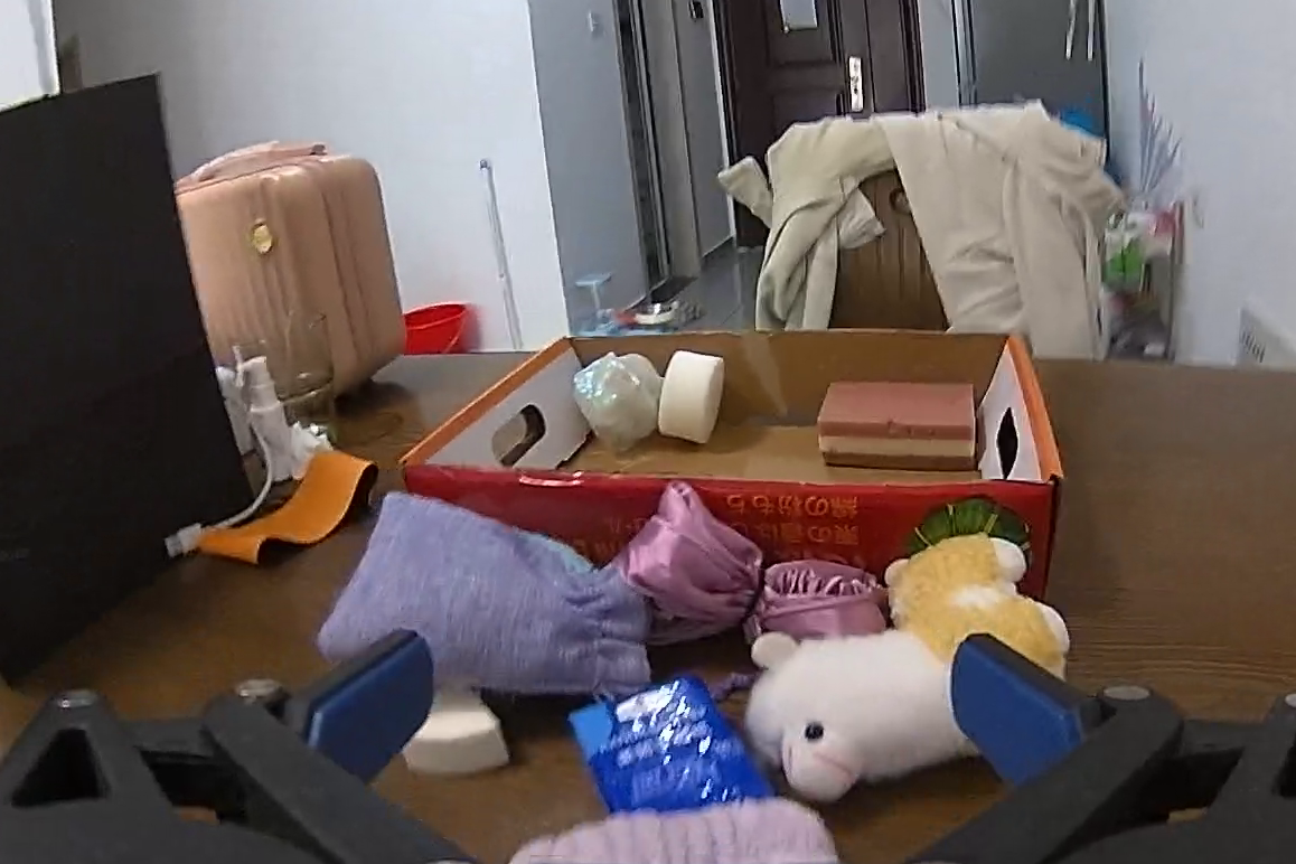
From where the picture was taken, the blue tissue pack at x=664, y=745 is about 28 centimeters away.
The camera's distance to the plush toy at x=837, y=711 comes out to 27 centimeters.
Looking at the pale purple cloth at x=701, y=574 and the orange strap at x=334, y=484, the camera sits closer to the pale purple cloth.
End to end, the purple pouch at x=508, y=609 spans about 13 centimeters.
